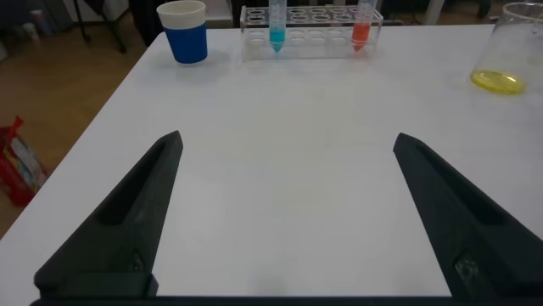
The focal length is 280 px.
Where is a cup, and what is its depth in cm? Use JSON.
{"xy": [181, 14], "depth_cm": 41.2}
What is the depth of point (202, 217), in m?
0.261
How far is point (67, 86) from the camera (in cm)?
185.9
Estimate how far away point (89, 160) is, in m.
0.320
